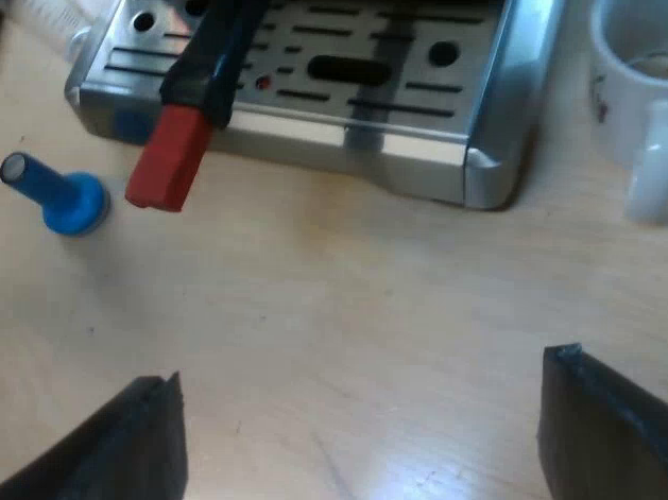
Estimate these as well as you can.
Input: At what distance from the camera does point <305, 268> appear? Tell me briefly.
Output: Estimated at 42.8 cm.
Input: What is the depth value of point <304, 428>? Tell me briefly.
Output: Around 39.0 cm.
Input: Of the two, point <93, 361> and point <660, 36>, which one is farther back? Tell me briefly.
Output: The more distant is point <93, 361>.
Input: What depth would a depth sensor at the camera report for point <85, 183>? Tell me briefly.
Output: 49.3 cm.
Input: Say how far point <93, 361> is from point <234, 155>. Tell me briefly.
Output: roughly 17.5 cm
